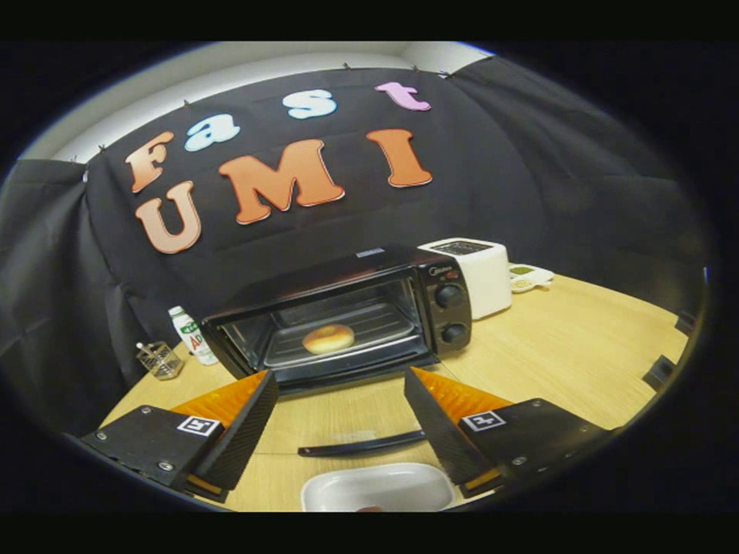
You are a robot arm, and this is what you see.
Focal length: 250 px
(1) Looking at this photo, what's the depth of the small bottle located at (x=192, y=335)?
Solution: Around 45.8 centimetres.
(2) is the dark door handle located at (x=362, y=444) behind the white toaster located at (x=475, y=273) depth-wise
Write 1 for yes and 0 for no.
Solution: 0
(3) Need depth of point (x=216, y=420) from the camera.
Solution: Depth: 7.3 centimetres.
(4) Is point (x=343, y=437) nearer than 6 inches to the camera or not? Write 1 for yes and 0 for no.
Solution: 0
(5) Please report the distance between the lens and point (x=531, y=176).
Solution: The camera is 79.7 centimetres from point (x=531, y=176).
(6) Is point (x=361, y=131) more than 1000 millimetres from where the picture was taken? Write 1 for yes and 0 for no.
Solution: 0
